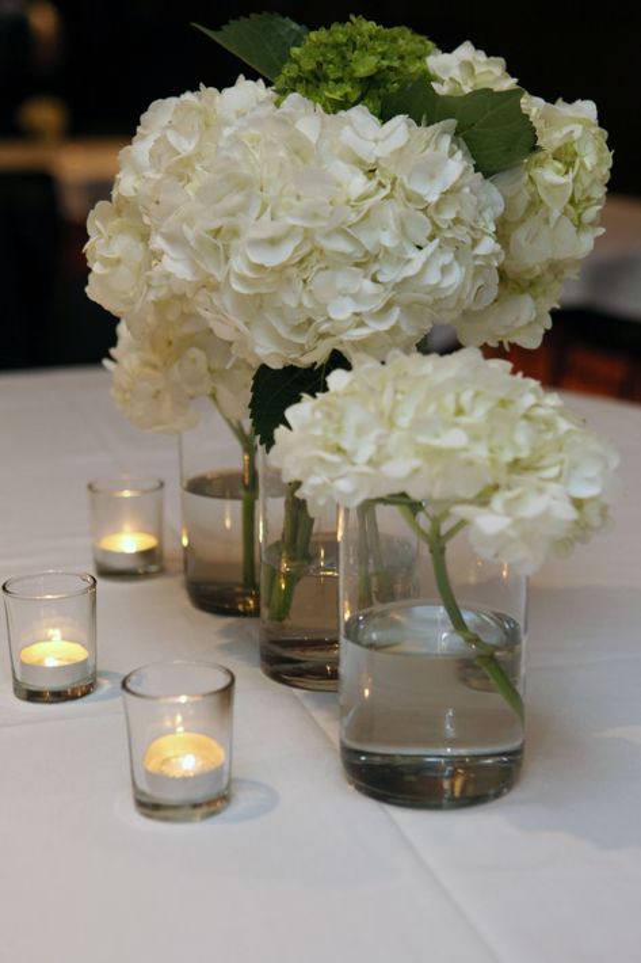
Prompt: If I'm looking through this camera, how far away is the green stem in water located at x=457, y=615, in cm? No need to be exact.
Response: 105 cm

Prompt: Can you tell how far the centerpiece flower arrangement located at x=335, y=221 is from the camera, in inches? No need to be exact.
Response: 42 in

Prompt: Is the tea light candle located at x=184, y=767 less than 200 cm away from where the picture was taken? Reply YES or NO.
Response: YES

